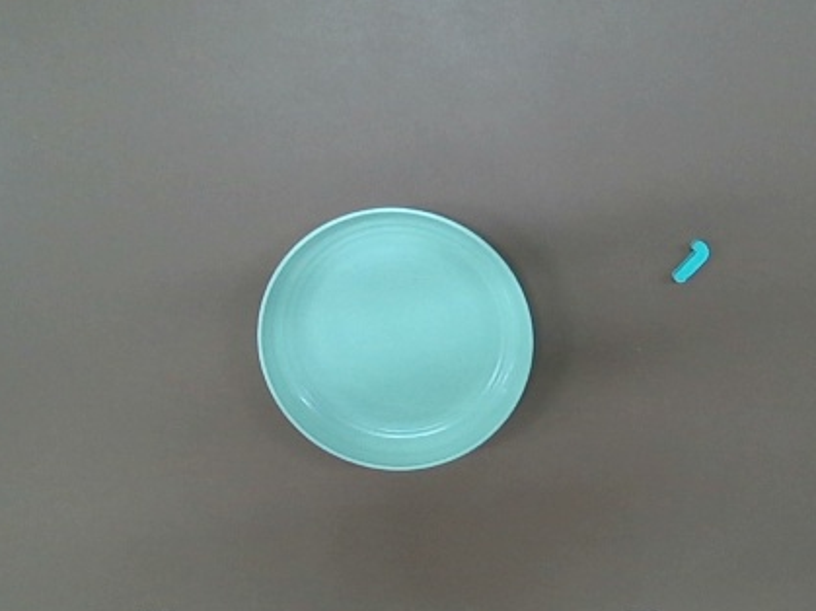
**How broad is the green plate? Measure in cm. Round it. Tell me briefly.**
The real width of the green plate is roughly 20 cm.

